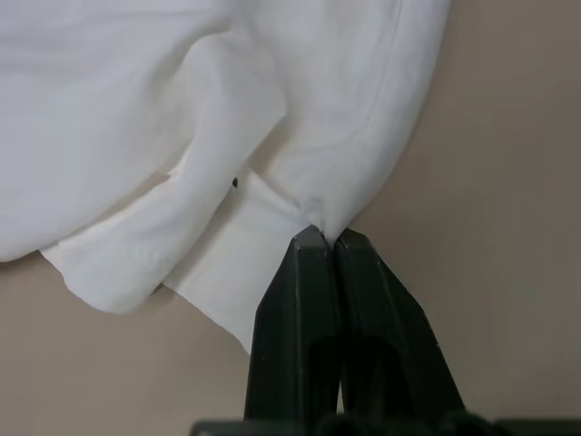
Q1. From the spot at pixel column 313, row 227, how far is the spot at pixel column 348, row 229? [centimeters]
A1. It's about 0.8 cm.

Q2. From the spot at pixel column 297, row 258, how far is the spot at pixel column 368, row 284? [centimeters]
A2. It's about 1.5 cm.

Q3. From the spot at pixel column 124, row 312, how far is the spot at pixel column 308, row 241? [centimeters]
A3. It's about 8.5 cm.

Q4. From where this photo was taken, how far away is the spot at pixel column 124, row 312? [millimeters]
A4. 128 mm.

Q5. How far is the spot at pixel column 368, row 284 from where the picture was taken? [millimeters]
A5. It's 68 mm away.

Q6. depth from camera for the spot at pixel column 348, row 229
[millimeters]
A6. I'd estimate 81 mm.

